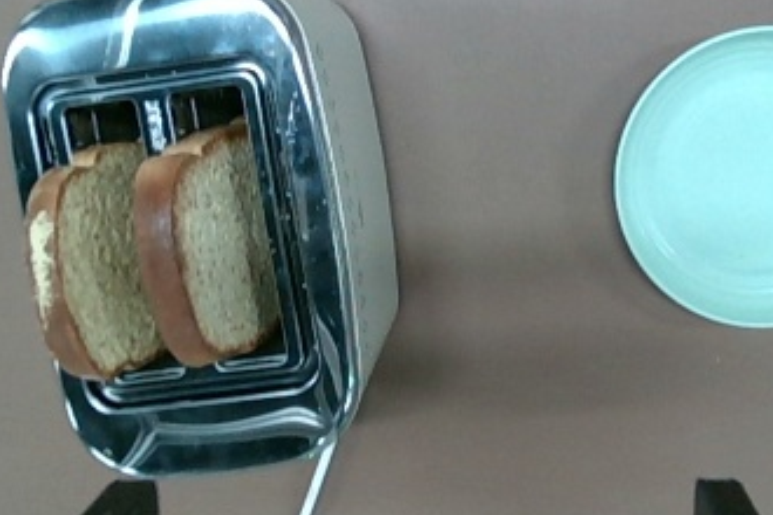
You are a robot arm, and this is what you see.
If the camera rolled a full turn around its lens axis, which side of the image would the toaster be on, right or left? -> left
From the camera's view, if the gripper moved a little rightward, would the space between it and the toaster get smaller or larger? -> larger
